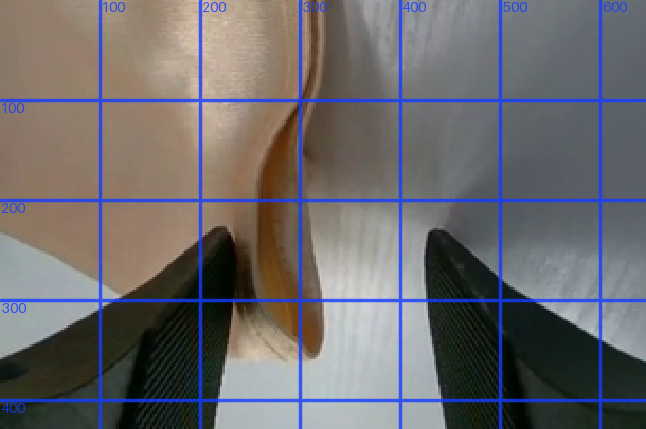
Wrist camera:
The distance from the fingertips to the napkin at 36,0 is 0.096 m.
